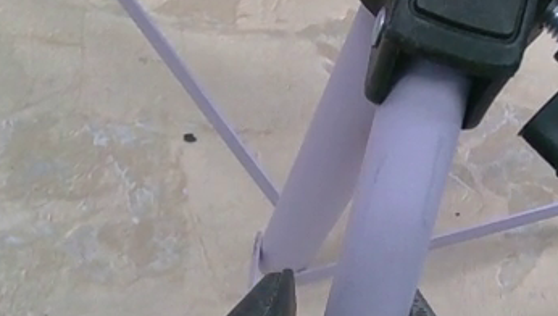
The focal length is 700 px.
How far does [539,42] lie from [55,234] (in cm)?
28.3

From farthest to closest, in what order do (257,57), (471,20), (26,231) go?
1. (257,57)
2. (26,231)
3. (471,20)

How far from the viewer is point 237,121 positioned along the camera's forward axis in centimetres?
33.8

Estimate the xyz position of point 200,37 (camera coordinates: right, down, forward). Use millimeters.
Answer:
(-37, -59, 355)

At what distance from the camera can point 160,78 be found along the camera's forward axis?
1.118 ft

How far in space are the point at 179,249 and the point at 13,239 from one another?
65 millimetres

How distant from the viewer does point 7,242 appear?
294 millimetres

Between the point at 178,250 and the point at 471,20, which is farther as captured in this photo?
the point at 178,250

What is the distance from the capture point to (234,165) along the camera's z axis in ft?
1.07

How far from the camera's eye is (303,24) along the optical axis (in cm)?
37.0

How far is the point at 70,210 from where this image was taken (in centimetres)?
30.4

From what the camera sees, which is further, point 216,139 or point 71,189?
point 216,139

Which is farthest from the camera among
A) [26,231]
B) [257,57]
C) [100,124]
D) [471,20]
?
[257,57]

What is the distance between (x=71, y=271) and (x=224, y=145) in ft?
0.28

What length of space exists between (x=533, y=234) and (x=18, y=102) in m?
0.25

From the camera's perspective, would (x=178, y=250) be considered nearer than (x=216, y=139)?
Yes

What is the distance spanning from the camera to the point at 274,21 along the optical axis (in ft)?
1.21

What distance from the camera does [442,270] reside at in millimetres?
320

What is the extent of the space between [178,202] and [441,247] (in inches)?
4.87

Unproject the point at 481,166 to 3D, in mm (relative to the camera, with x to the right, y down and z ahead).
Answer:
(105, 5, 350)

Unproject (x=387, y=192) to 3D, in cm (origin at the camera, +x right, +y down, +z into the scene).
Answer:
(1.6, 0.5, 10.2)

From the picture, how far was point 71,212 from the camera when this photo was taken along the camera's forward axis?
0.996 ft

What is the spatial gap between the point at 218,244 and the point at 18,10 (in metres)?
0.14
